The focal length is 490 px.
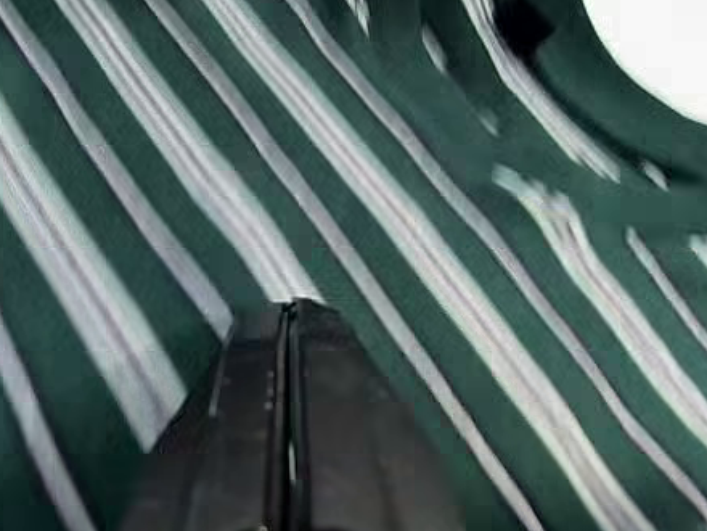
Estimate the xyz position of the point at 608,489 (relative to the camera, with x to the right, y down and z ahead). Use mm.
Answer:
(58, 51, 118)

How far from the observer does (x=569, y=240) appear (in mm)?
143

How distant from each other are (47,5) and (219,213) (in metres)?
0.081

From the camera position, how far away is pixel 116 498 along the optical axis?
0.291ft

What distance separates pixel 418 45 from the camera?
164mm

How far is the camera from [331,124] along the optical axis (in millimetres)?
136

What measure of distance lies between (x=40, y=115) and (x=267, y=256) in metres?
0.065

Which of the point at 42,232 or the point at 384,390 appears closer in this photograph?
the point at 384,390

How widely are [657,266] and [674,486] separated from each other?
6.0cm

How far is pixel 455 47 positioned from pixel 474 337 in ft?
0.331

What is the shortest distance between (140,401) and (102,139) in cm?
6.4

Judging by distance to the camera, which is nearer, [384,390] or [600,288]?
[384,390]

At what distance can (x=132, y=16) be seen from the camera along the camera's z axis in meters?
0.137

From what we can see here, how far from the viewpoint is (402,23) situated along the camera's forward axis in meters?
0.164

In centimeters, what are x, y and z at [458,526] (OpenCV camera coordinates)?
(1.2, 2.9, 5.7)

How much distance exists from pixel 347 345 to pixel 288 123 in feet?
0.256

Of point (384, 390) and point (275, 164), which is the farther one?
point (275, 164)

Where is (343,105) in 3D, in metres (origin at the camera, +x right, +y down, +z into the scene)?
(-0.003, -0.046, 0.140)

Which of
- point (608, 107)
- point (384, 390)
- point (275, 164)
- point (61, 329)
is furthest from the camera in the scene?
point (608, 107)

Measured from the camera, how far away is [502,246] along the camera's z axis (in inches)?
5.35

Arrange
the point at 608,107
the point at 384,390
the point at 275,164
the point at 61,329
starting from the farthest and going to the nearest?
the point at 608,107
the point at 275,164
the point at 61,329
the point at 384,390

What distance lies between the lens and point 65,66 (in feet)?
0.384

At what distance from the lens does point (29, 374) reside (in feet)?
0.305
